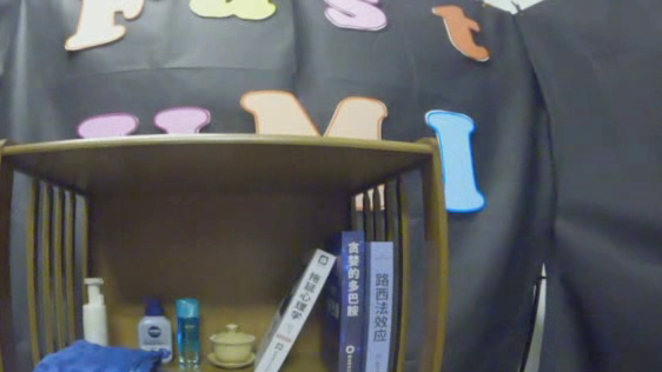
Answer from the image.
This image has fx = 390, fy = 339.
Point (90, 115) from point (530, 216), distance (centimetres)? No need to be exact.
122
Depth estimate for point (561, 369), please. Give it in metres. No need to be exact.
0.94
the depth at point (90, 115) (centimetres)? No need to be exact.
79
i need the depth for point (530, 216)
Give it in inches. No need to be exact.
41
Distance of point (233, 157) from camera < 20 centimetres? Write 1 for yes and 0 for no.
0
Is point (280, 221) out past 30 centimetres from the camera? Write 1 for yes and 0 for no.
1
